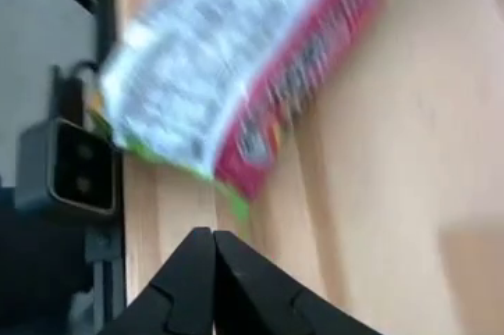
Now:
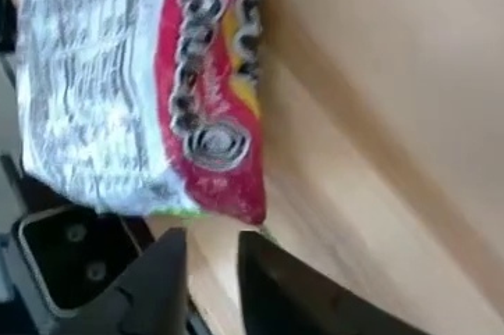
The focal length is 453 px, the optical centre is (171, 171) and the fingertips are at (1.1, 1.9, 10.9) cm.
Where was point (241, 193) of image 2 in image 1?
[248, 183]
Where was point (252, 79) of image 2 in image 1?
[284, 132]
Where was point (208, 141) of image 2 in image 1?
[253, 144]
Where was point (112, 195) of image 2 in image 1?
[162, 138]
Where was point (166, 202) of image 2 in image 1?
[196, 163]
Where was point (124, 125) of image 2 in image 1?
[208, 104]
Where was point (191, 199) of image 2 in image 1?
[212, 169]
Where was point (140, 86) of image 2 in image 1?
[236, 92]
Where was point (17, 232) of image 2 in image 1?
[48, 126]
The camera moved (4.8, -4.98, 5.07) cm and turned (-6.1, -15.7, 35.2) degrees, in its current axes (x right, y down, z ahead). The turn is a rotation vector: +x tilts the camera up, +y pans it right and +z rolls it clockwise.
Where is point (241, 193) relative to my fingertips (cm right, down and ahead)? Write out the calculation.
In image 1: (248, 183)
Lens distortion: small
With the camera's turn undone = (248, 183) rotated by (6.1, 15.7, -35.2) degrees = (355, 46)
Parallax in y = 46 − 193 = -147 px
Pixels from centre = 46 − 171 = -125 px
Depth = (focal length × move down − pixels from centre × move ahead) / parallax = (453 × (-4.98) − (-125) × 5.07) / (-147) = (-2255.94 − (-633.75)) / (-147) = -1622.19 / (-147) = 11.0 cm
Right of the camera = (x − centre x) × depth / focal length = (241 − 171) × 11.0 / 453 = 1.7 cm
Down from the camera = (y − centre y) × depth / focal length = (193 − 171) × 11.0 / 453 = 0.5 cm
Offset = (right, down, depth) − fingertips = (1.7, 0.5, 11.0) − (1.1, 1.9, 10.9) = (0.6, -1.4, 0.1) cm
Would closing now pinch that exact spot? maybe
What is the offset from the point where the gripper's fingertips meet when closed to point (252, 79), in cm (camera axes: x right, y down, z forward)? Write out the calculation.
In image 1: (284, 132)
Lens distortion: small
With the camera's turn undone = (284, 132) rotated by (6.1, 15.7, -35.2) degrees = (359, -27)
Parallax in x = 359 − 252 = 107 px
Pixels from centre = 359 − 171 = 188 px
Depth = (focal length × move right − pixels from centre × move ahead) / parallax = (453 × 4.8 − 188 × 5.07) / 107 = (2174.4 − 953.16) / 107 = 1221.24 / 107 = 11.4 cm
Right of the camera = (x − centre x) × depth / focal length = (252 − 171) × 11.4 / 453 = 2.0 cm
Down from the camera = (y − centre y) × depth / focal length = (79 − 171) × 11.4 / 453 = -2.3 cm
Offset = (right, down, depth) − fingertips = (2.0, -2.3, 11.4) − (1.1, 1.9, 10.9) = (0.9, -4.2, 0.5) cm
Would closing now pinch that exact spot? no
